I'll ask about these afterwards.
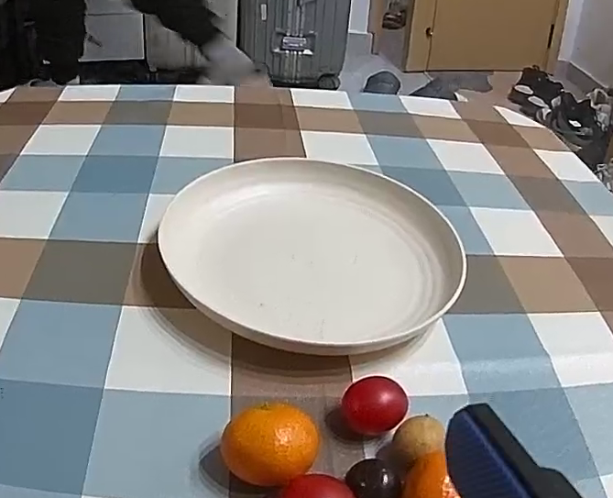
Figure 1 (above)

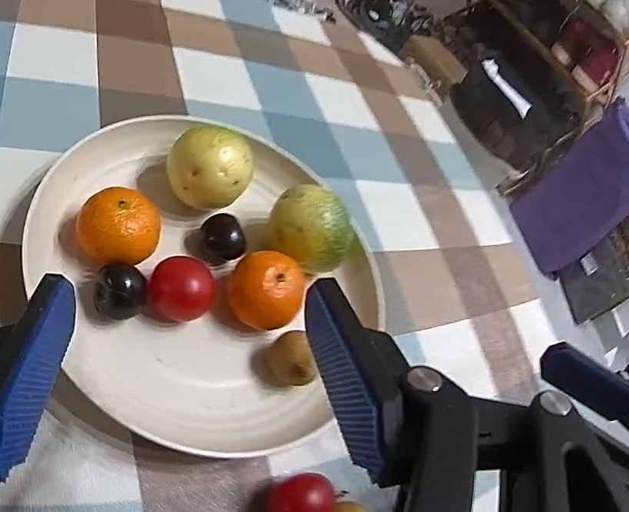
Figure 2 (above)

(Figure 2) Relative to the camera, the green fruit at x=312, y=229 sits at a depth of two hundred fifty-eight millimetres.
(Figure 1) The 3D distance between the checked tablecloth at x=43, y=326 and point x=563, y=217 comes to four hundred thirty-five millimetres.
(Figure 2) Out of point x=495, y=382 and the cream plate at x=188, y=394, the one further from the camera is point x=495, y=382.
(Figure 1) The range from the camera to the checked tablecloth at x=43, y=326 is three hundred two millimetres.
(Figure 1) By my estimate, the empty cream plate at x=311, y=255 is three hundred eighty-two millimetres from the camera.
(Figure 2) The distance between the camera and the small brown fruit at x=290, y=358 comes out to two hundred thirty-two millimetres.
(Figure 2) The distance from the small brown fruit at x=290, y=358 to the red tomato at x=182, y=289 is sixty-three millimetres.
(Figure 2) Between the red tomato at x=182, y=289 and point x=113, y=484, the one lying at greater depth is the red tomato at x=182, y=289.
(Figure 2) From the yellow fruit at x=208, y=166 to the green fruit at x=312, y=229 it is sixty-four millimetres.
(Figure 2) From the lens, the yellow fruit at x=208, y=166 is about two hundred thirty-nine millimetres away.
